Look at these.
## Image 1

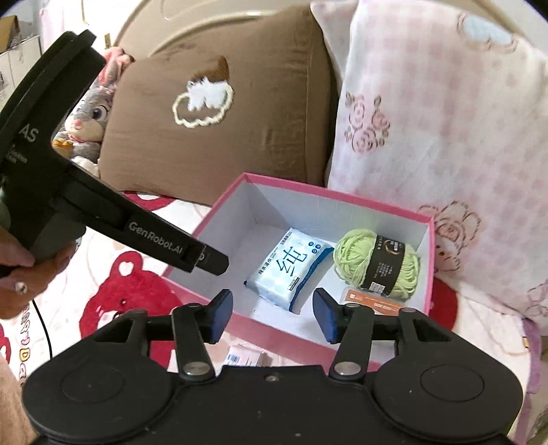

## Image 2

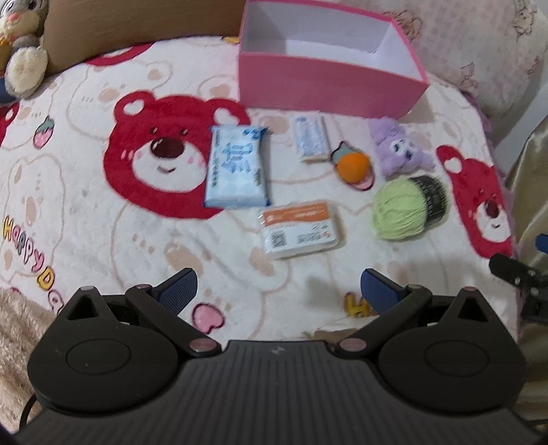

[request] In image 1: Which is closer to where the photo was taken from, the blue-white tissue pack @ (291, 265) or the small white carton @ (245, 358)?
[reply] The small white carton.
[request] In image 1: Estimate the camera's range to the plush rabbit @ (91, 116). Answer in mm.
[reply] 549 mm from the camera.
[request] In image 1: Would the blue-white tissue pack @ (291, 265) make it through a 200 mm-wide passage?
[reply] yes
